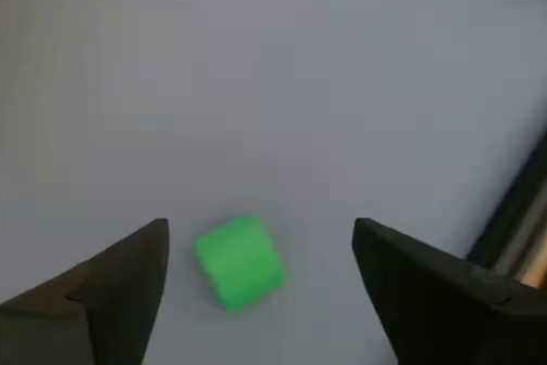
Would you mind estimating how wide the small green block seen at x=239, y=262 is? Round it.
Around 3 cm.

